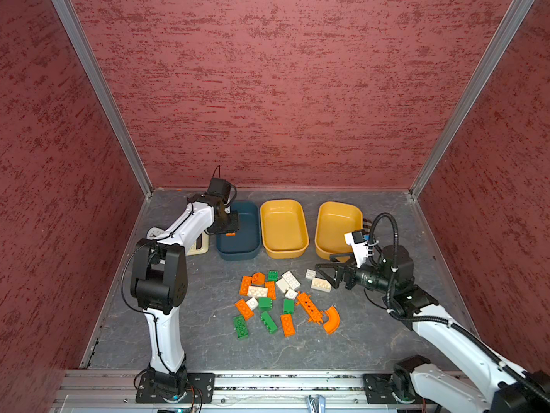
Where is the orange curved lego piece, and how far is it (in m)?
(332, 325), 0.861 m
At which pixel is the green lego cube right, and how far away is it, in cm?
(288, 305), 87.9 cm
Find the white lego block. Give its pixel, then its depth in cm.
(282, 283), 94.4 cm
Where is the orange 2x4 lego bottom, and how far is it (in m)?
(288, 328), 0.852 m
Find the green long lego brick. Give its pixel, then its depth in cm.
(269, 322), 84.6 cm
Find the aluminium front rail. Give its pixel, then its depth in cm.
(88, 387), 76.3 cm
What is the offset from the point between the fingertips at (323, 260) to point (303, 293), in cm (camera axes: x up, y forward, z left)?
-12.7, 13.2, 4.0
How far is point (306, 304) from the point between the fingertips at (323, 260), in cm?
19.4
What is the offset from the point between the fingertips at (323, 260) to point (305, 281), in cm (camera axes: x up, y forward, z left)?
-9.7, 17.2, 2.7
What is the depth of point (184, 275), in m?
0.566
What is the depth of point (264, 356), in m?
0.810
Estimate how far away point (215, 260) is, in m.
1.013
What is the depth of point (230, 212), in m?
0.903
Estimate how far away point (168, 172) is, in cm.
121.2
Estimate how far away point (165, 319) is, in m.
0.563
